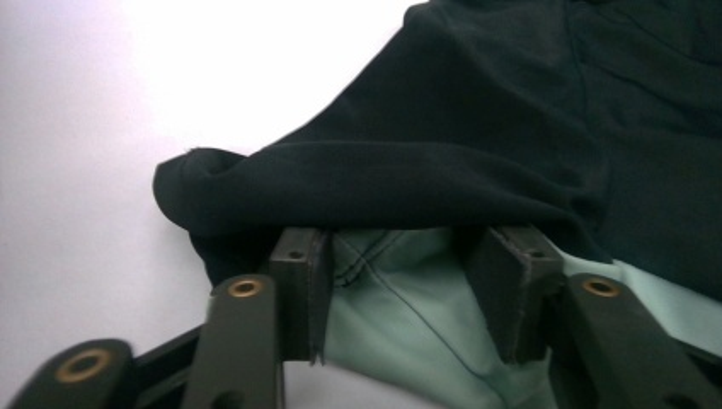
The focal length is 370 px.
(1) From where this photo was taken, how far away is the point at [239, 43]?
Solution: about 164 mm
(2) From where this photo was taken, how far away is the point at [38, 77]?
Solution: about 156 mm
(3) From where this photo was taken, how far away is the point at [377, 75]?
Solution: about 126 mm
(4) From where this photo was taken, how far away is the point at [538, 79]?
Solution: about 137 mm
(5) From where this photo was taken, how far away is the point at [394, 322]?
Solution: about 88 mm
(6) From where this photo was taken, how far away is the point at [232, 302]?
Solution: about 62 mm
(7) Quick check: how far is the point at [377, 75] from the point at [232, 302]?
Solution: about 92 mm
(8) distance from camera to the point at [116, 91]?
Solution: about 151 mm
